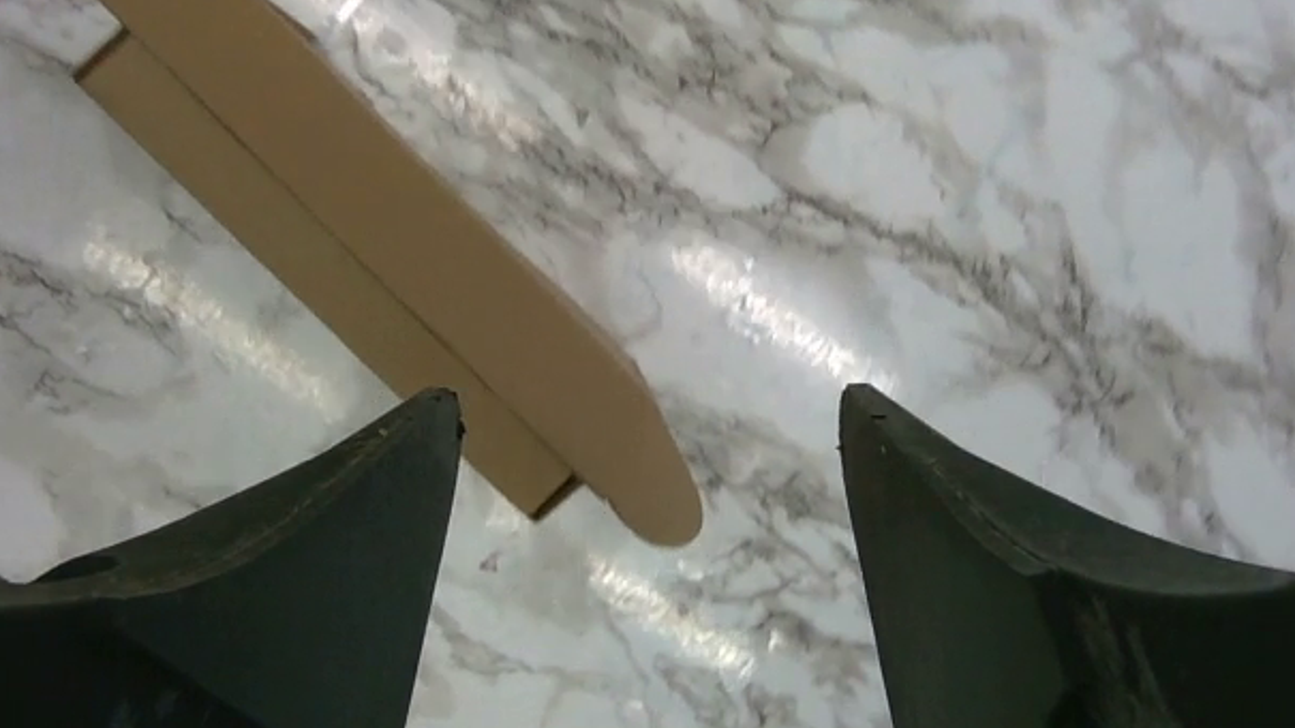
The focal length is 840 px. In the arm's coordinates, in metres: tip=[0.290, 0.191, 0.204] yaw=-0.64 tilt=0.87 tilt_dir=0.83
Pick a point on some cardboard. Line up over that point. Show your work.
Cardboard: at (215, 84)
Going straight down, the gripper lands at: (619, 358)
Gap right in the image: about -0.108 m
Gap up in the image: about 0.077 m
Image right, in the arm's axes = (cos(yaw), sin(yaw)) = (cos(-0.64), sin(-0.64)) = (0.802, -0.597)
Image up, in the arm's axes = (-sin(yaw), cos(yaw)) = (0.597, 0.802)
Move = gap right * image right + gap up * image up = -0.108 * (0.802, -0.597) + 0.077 * (0.597, 0.802) = (-0.041, 0.126) m
New position = tip + move = (0.290, 0.191) + (-0.041, 0.126) = (0.249, 0.317) m
Distance to move = sqrt((-0.041)^2 + 0.126^2) = 0.133 m
Lined up to begin with (within 0.02 m)? 0.133 >= 0.02, so no
